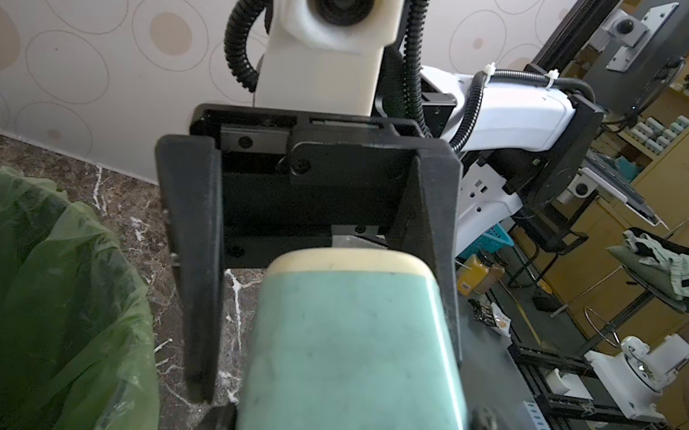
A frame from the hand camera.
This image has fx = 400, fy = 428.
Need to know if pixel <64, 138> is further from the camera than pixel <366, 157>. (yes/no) yes
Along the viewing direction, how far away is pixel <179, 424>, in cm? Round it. 42 centimetres
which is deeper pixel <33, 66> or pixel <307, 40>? pixel <33, 66>
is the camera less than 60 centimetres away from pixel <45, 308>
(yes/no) yes
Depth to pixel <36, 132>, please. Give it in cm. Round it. 64 centimetres
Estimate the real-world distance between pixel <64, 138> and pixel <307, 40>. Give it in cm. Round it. 69 centimetres
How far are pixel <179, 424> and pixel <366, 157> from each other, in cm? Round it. 39 centimetres
